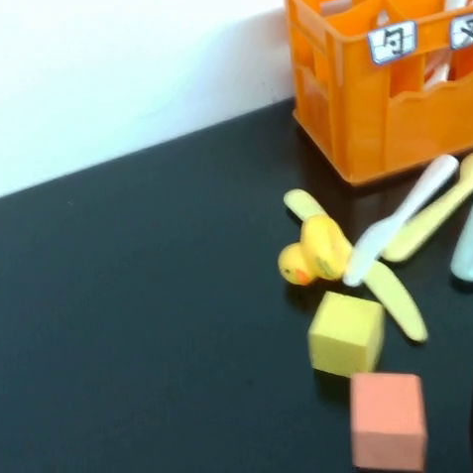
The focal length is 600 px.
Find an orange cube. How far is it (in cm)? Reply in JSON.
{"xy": [386, 401], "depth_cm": 31.1}
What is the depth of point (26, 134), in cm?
52.5
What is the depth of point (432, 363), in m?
0.370
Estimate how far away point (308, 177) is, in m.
0.523
